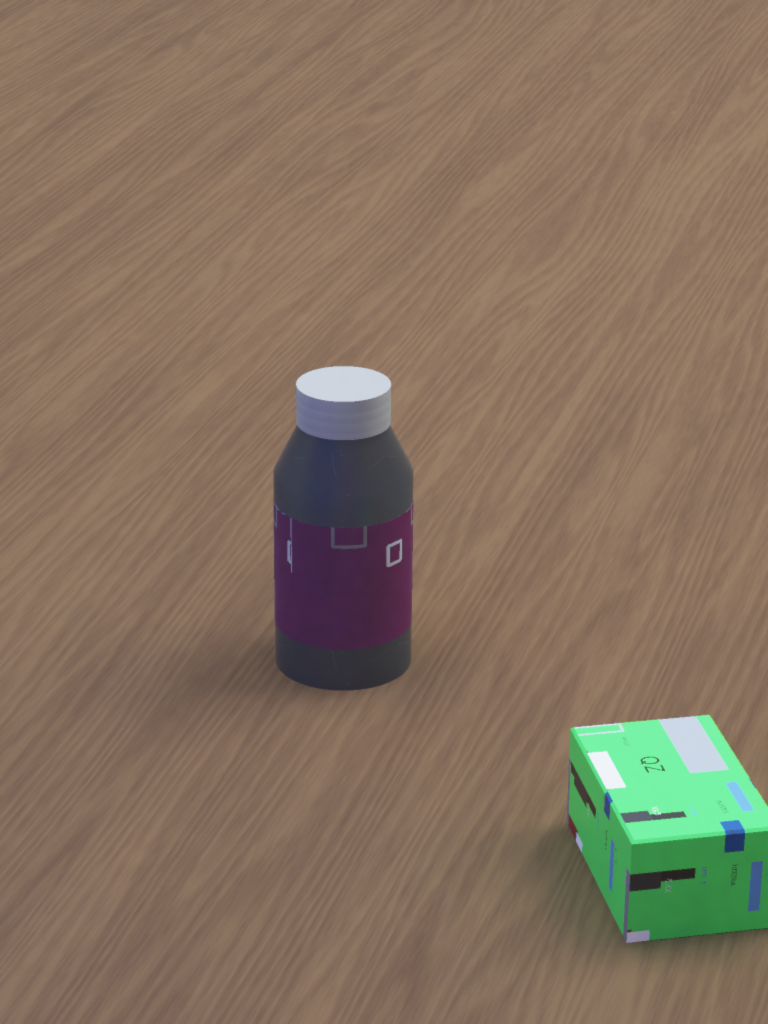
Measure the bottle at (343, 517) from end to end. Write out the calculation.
Real size ~ 10.5 cm
Edge pixels: (343, 366), (343, 690)
Size in the image = 690 - 366 = 324 px
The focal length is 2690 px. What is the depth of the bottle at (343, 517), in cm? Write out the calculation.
Depth = focal length * real size / size in the image = 2690 * 10.5 / 324 = 87.2 cm
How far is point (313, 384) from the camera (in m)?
0.849
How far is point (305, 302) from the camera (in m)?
1.200
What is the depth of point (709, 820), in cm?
73.4
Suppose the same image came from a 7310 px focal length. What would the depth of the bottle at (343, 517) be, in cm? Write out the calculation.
Depth = focal length * real size / size in the image = 7310 * 10.5 / 324 = 236.9 cm
